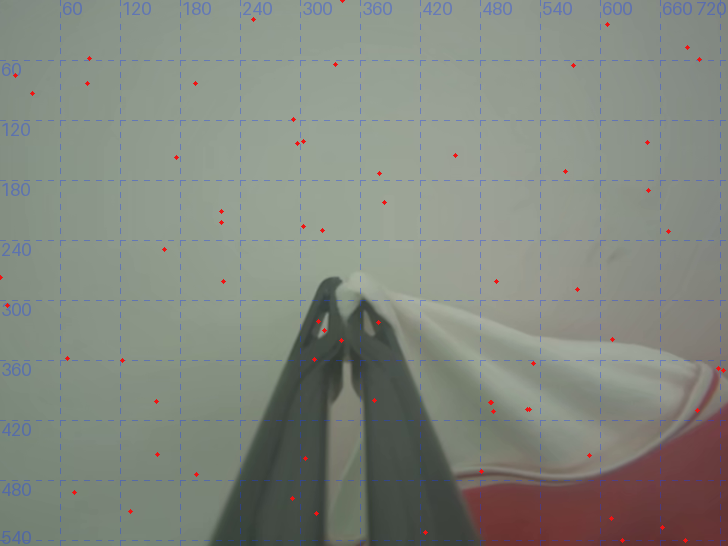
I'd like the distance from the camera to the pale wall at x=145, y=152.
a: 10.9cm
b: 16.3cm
b
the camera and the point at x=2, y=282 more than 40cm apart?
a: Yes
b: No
b
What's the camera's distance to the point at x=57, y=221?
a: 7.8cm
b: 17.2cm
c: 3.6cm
b
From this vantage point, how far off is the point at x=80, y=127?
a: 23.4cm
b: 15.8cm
b
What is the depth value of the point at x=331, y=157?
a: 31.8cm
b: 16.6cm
b
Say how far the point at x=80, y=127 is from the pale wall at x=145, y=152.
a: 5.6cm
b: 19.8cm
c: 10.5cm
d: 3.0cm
d
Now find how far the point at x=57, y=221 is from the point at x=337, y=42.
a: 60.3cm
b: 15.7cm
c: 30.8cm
b
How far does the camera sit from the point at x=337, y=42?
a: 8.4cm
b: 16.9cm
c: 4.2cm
b
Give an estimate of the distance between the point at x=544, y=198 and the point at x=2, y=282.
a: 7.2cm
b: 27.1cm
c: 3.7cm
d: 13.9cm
b
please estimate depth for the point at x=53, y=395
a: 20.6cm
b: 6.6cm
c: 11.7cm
a
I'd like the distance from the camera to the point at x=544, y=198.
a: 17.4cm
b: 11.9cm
a
